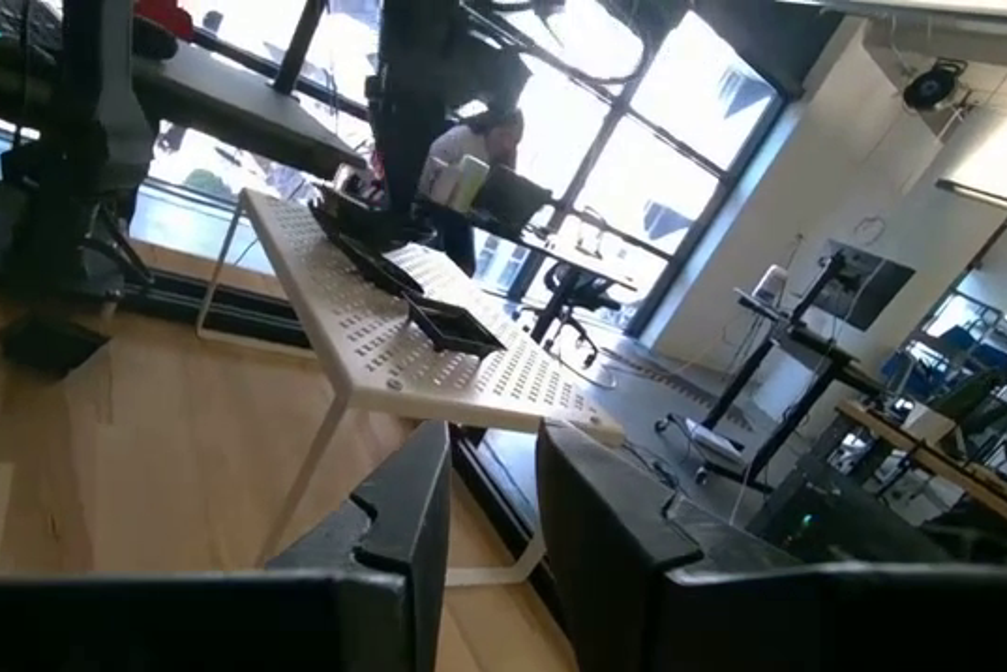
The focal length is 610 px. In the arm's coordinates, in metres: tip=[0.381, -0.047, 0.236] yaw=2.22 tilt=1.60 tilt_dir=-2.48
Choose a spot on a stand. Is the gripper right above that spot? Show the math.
Stand: at (430, 366)
Spot straight below the gripper: below the picture
Offset right in the picture ≈ 0.017 m
Offset up in the picture ≈ 0.258 m
Picture right, in the arm's axes = (cos(yaw), sin(yaw)) = (cos(2.22), sin(2.22)) = (-0.605, 0.797)
Picture up, in the arm's axes = (-sin(yaw), cos(yaw)) = (-0.797, -0.605)
Move = offset right * picture right + offset up * picture up = 0.017 * (-0.605, 0.797) + 0.258 * (-0.797, -0.605) = (-0.216, -0.143) m
Goal = tip + move = (0.381, -0.047) + (-0.216, -0.143) = (0.165, -0.190) m
Distance to move = sqrt((-0.216)^2 + (-0.143)^2) = 0.259 m
Lined up (within 0.02 m)? 0.259 >= 0.02, so no
